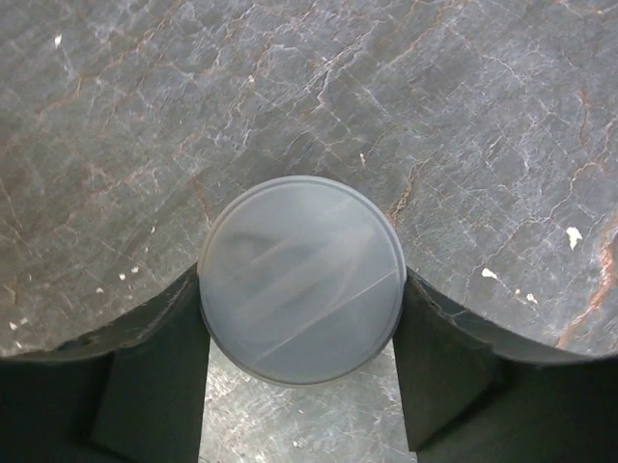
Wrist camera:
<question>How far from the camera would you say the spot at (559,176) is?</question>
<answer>I'd say 19.2 cm.</answer>
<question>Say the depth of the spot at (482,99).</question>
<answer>19.5 cm, roughly.</answer>
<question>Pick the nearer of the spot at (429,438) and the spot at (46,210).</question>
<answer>Should be the spot at (429,438).</answer>
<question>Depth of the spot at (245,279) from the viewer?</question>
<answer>Roughly 12.0 cm from the viewpoint.</answer>
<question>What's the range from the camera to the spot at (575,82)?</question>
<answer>Around 19.5 cm.</answer>
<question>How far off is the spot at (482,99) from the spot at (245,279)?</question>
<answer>Straight line: 15.8 cm.</answer>
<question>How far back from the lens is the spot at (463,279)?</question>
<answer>Its depth is about 18.9 cm.</answer>
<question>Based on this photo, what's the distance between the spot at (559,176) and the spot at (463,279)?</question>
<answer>It's about 7.3 cm.</answer>
